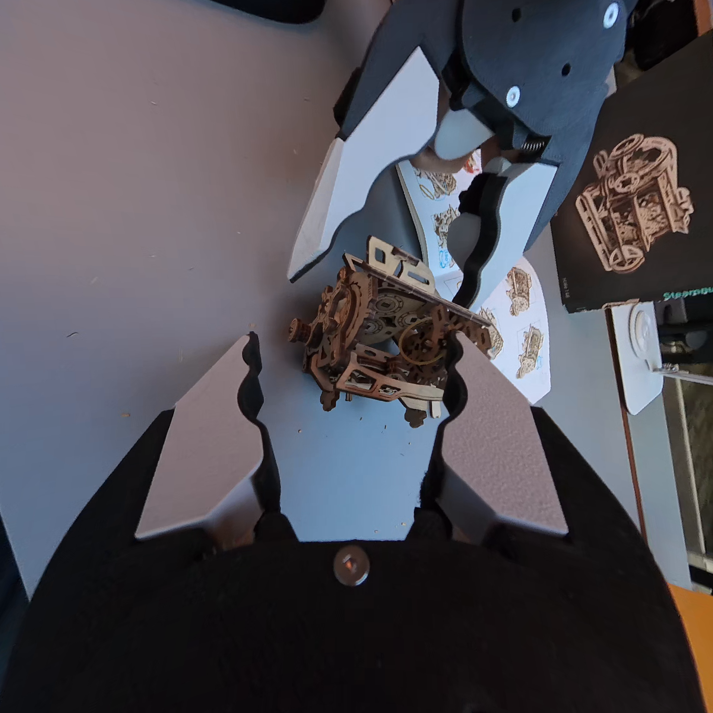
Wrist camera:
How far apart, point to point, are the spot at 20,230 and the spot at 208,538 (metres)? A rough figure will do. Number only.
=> 0.15
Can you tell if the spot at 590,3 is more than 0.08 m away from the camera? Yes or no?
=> Yes.
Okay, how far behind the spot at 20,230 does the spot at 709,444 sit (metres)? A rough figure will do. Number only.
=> 3.54
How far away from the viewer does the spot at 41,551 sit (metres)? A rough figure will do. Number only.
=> 0.12
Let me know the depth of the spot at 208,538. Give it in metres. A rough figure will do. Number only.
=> 0.06
